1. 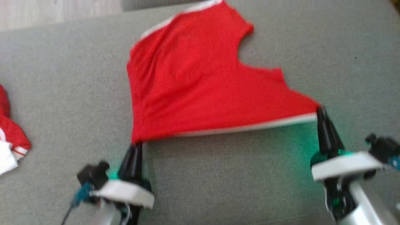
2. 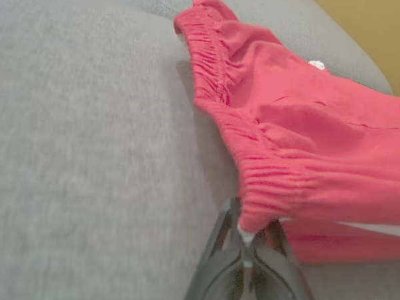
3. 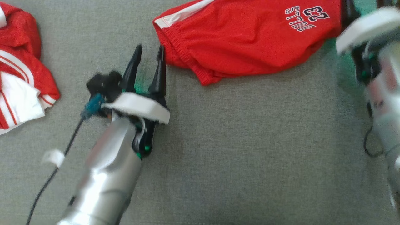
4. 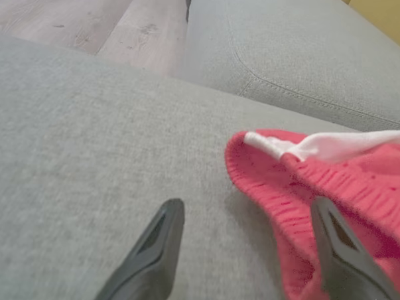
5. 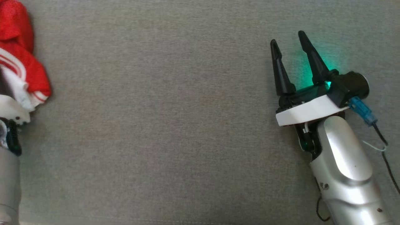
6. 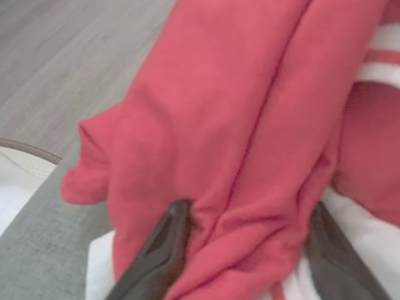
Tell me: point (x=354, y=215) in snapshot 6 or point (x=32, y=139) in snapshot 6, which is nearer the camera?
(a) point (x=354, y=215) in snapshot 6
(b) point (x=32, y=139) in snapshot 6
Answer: a
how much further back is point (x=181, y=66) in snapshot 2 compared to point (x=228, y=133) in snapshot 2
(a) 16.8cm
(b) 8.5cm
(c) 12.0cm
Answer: b
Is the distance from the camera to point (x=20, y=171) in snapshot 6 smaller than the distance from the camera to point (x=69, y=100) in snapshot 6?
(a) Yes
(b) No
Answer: a
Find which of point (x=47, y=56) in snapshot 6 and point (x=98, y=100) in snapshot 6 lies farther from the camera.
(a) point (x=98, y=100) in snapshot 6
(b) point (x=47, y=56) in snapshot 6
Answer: b
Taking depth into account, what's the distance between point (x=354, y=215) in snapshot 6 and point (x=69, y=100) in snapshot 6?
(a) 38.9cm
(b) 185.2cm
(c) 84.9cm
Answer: c
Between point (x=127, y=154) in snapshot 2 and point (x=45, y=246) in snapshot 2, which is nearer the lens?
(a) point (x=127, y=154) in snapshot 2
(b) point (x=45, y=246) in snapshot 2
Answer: b
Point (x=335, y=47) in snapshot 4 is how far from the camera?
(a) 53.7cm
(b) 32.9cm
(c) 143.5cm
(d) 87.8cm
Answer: a
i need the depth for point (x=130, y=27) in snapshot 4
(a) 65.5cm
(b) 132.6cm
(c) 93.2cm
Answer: b
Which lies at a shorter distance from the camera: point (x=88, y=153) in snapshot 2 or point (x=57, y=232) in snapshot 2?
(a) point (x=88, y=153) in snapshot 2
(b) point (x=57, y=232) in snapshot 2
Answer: b
